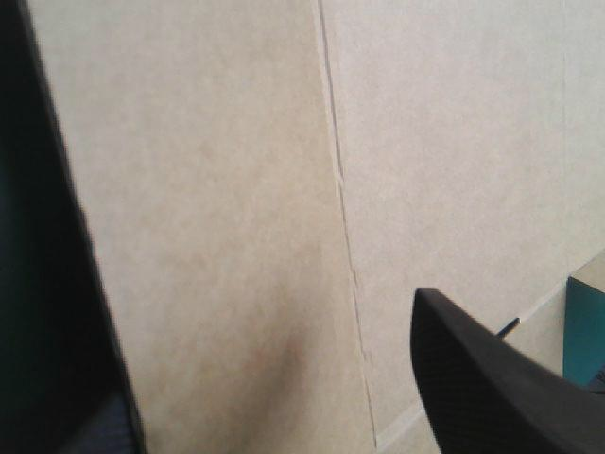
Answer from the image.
Which is closer to where the photo was taken from, point 356,261 or point 490,203? point 356,261
Point 337,32 nearer to the lens than point 540,231? yes
What's the distance from my viewpoint to point 34,293 in millimetres? 107
Who's closer to the camera, point 596,182 or point 404,57? point 404,57
Not the pixel distance, the real one: how far is point 404,57 from point 540,231 in millimetres? 152
What distance is there between point 490,203 and point 596,182 in millimetres? 132
